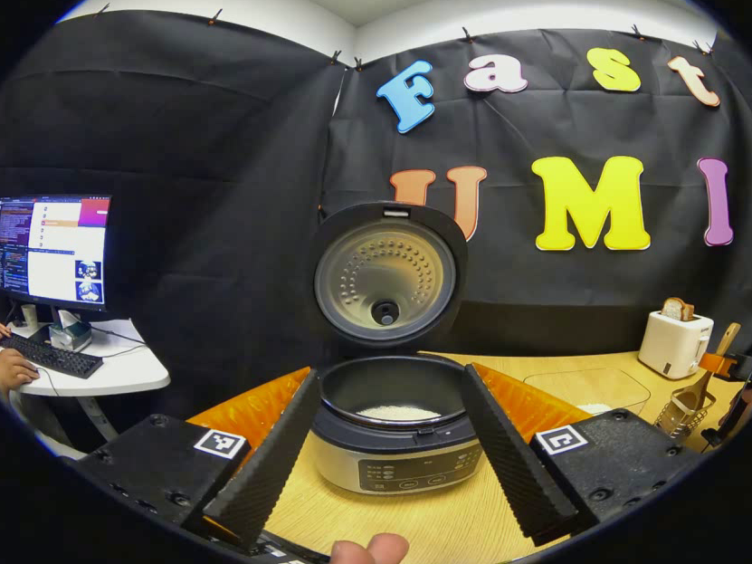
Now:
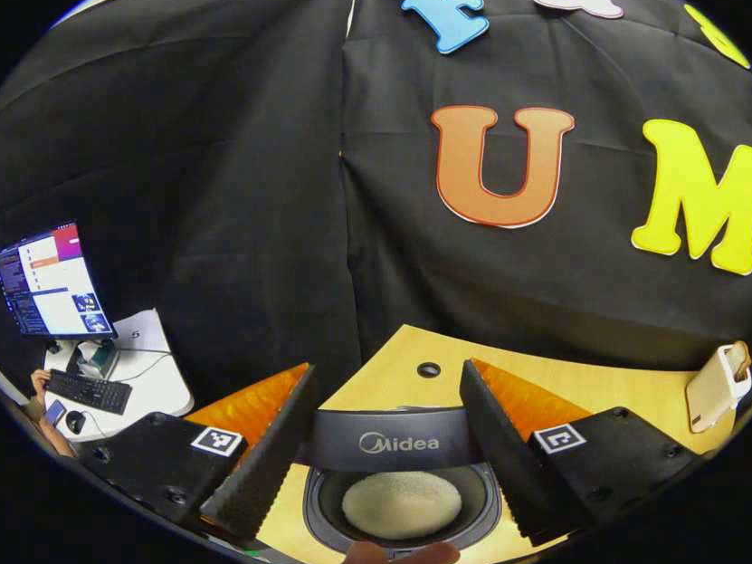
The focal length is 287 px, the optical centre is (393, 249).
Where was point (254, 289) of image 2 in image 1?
[234, 308]
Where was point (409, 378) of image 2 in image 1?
hidden
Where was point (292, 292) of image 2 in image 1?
[266, 317]
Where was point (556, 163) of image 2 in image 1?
[475, 203]
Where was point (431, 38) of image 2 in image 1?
[394, 121]
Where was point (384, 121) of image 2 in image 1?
[353, 183]
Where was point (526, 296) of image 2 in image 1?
[465, 302]
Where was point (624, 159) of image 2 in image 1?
[521, 191]
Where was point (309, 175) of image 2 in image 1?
[292, 219]
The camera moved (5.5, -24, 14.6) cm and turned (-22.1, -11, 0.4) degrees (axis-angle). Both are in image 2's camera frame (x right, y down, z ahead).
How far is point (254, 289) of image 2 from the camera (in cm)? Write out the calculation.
Same point in image 1: (234, 308)
Lens distortion: too large to triangulate
Estimated depth ≈ 73.1 cm
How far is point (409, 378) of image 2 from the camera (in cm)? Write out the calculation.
Same point in image 1: hidden, so can't triangulate
Estimated depth ≈ 54.8 cm
